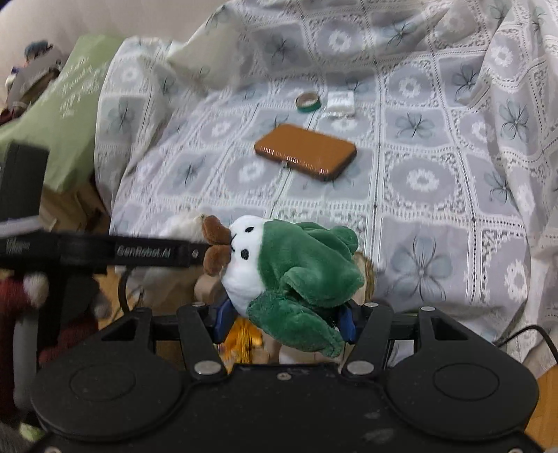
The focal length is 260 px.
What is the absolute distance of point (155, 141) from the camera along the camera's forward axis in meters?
0.509

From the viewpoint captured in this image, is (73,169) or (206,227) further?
(73,169)

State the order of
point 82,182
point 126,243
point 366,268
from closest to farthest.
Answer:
point 126,243
point 366,268
point 82,182

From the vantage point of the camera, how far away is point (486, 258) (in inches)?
8.27

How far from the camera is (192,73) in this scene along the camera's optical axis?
21.17 inches

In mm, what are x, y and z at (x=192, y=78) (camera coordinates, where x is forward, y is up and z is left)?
(553, 387, 238)

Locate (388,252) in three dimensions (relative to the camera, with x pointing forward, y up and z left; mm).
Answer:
(248, -22, -103)

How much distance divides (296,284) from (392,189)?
243 mm

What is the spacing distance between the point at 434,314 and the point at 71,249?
0.535ft

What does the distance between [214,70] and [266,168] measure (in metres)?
0.375

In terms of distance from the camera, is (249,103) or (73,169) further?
(249,103)

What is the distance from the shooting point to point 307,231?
11.1 centimetres

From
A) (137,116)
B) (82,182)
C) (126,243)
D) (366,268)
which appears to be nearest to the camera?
(126,243)

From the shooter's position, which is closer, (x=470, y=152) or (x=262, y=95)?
(x=470, y=152)

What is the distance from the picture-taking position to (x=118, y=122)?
42.7 cm

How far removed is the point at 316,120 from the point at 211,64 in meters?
0.321

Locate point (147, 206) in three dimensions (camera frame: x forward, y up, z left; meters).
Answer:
(0.391, 0.039, 0.230)

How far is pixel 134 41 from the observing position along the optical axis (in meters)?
0.463

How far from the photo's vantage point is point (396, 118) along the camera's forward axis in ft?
1.252

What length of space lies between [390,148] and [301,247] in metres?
0.308

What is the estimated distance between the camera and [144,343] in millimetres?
62

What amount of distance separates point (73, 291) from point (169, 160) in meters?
0.373

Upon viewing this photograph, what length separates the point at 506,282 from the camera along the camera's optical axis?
7.55 inches
